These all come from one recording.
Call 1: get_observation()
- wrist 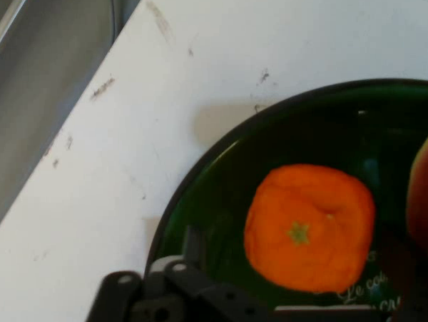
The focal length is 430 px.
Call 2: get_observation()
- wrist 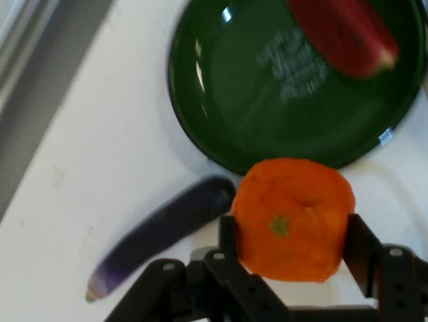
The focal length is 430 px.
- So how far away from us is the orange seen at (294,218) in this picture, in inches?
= 6.4
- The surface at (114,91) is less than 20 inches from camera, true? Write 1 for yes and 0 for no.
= 1
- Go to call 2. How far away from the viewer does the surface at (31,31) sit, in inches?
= 19.0
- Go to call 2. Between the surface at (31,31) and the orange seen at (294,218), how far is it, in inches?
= 16.9
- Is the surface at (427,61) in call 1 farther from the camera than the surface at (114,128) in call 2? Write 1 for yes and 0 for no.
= 0
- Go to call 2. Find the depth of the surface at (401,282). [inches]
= 4.5
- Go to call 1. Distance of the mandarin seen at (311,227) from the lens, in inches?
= 7.3
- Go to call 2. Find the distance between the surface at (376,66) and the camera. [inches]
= 13.7
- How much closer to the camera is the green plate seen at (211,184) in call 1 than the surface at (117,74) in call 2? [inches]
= 9.3
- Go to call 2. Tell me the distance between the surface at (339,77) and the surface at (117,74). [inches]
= 8.5
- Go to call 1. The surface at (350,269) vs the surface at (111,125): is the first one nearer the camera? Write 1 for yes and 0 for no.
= 1
